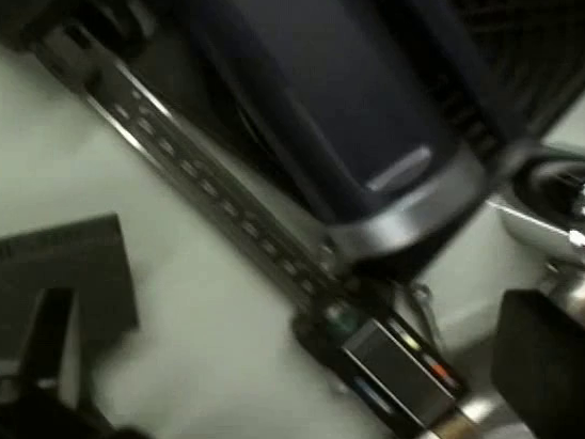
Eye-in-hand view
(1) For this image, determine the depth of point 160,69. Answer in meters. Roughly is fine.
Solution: 0.25 m
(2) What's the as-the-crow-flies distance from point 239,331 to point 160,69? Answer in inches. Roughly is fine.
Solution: 4 in
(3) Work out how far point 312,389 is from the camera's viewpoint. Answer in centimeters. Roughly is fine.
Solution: 30 cm
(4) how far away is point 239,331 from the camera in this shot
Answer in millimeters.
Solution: 284 mm
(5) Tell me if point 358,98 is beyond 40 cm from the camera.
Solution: nope
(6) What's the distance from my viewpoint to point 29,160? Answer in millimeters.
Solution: 252 mm
